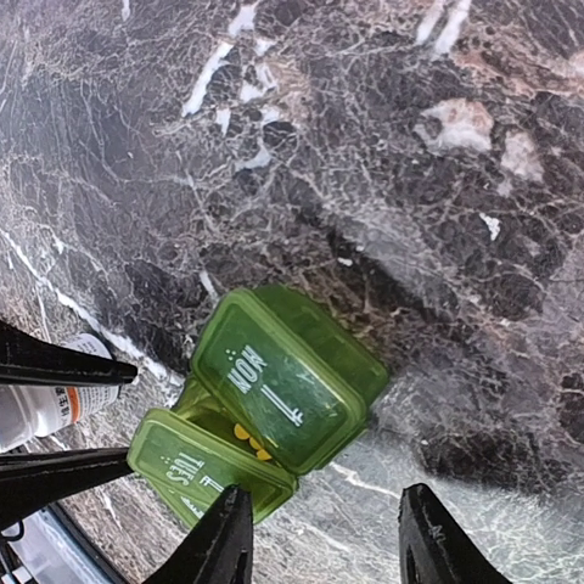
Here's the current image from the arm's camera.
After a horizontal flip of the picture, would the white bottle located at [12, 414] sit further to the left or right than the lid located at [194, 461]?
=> right
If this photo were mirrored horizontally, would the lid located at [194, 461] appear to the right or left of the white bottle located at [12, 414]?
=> left
